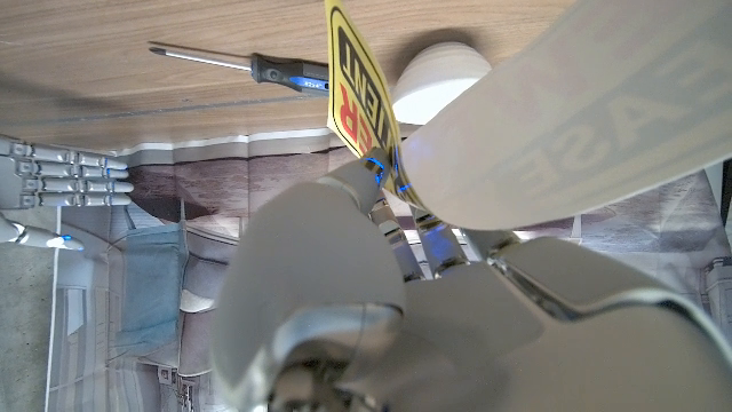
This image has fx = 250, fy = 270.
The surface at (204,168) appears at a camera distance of 0.680 m.
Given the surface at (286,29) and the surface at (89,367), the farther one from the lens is the surface at (89,367).
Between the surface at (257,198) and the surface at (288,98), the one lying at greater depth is the surface at (257,198).
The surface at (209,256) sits 0.663 m from the camera.
